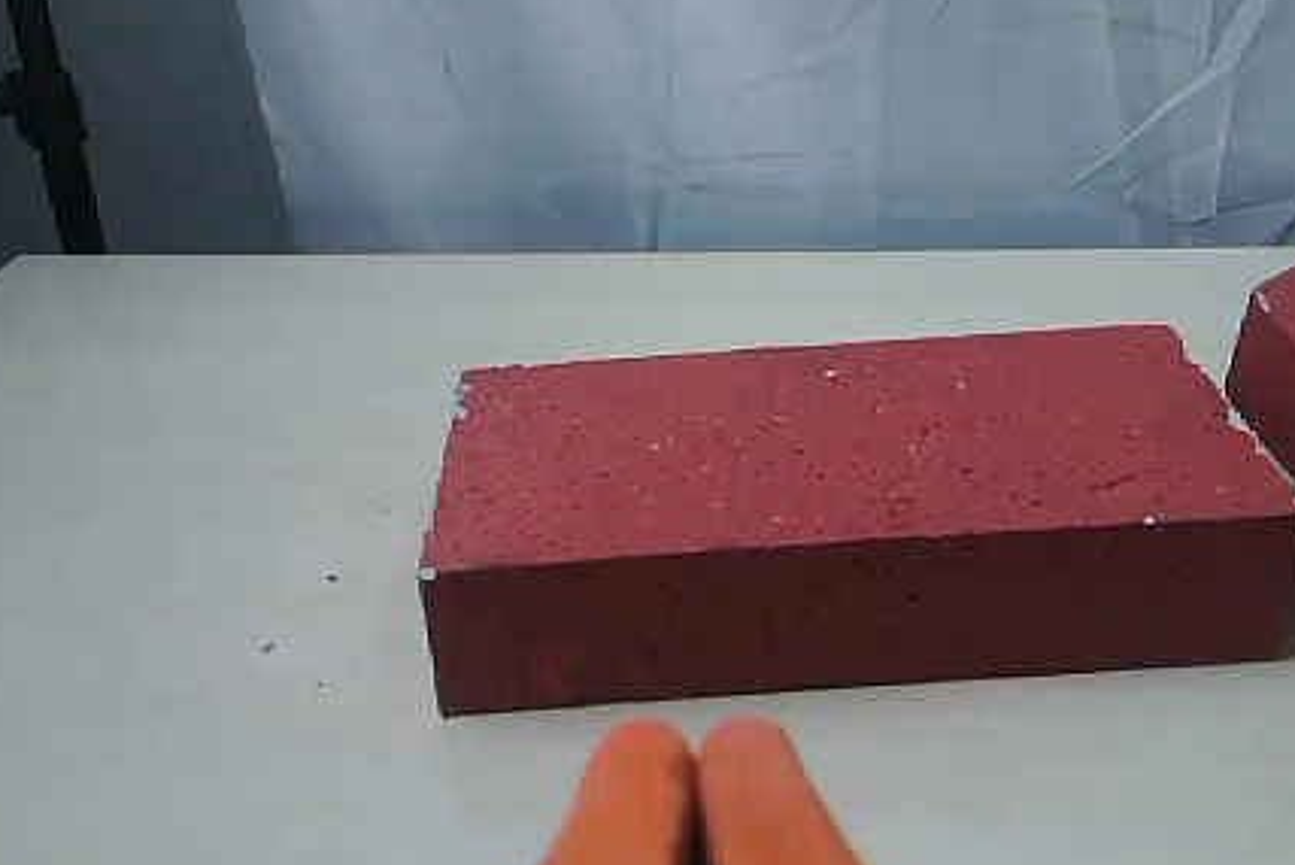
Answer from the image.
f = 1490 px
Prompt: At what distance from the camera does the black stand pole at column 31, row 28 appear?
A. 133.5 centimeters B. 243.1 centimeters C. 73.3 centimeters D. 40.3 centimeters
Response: C

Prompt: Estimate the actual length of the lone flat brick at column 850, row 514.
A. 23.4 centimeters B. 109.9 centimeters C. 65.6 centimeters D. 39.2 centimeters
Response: A

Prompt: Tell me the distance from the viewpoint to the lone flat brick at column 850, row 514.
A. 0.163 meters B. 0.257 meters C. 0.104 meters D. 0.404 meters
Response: D

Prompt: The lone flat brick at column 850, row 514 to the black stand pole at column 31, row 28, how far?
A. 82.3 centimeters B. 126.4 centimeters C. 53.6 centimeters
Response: C

